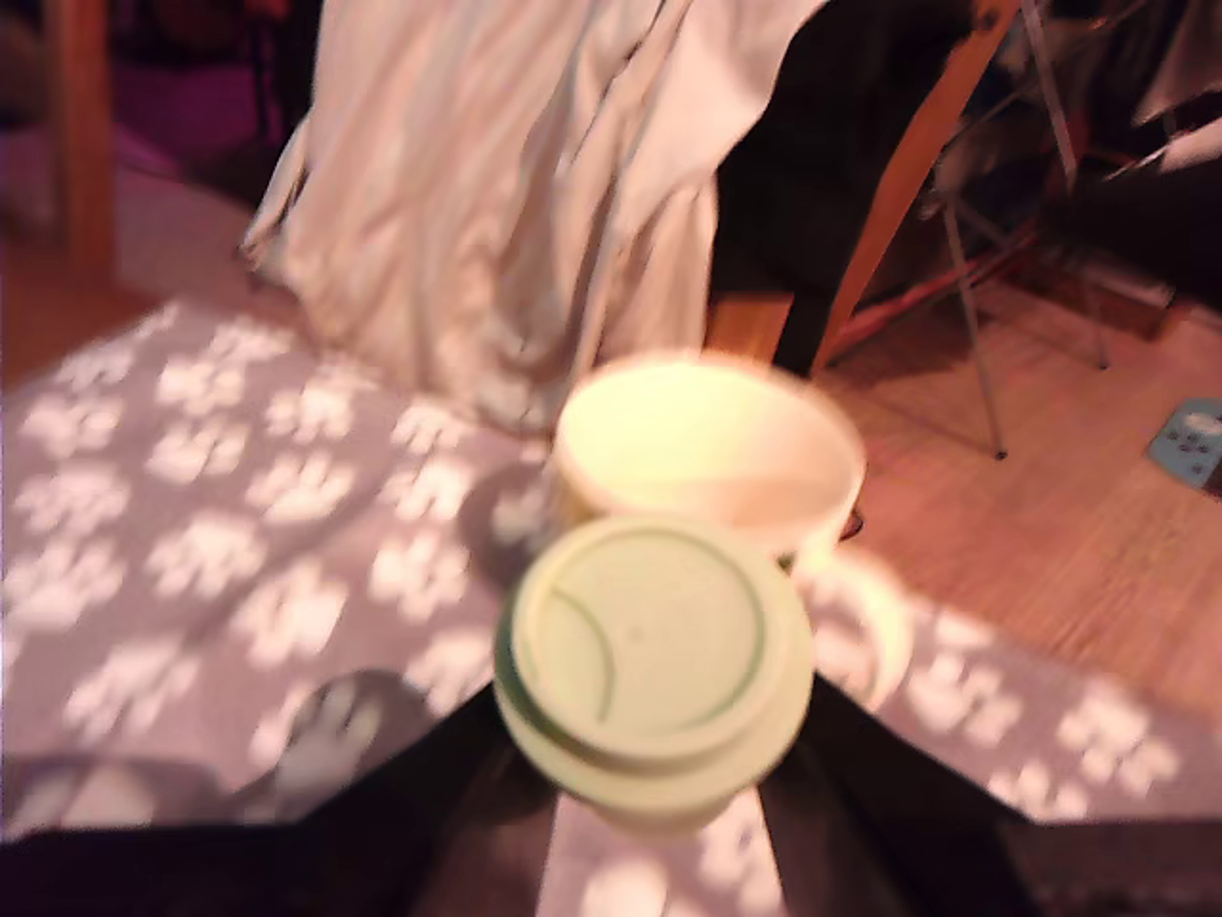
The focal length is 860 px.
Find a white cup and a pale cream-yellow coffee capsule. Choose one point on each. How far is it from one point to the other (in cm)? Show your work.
White cup: pixel (705, 436), depth ≈ 26.6 cm
Pale cream-yellow coffee capsule: pixel (657, 661), depth ≈ 8.8 cm
Offset across the image ≈ 3.7 cm
Depth offset = 26.6 - 8.8 = 17.8 cm
Total distance = sqrt(offset across the image^2 + depth offset^2) = sqrt(3.7^2 + 17.8^2) = 18.2 cm
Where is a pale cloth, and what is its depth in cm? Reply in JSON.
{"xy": [516, 190], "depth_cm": 48.6}
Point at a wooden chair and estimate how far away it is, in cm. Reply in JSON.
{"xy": [919, 170], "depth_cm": 65.1}
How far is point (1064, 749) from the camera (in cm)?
26.0
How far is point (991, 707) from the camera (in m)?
0.270
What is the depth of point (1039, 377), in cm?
203.7
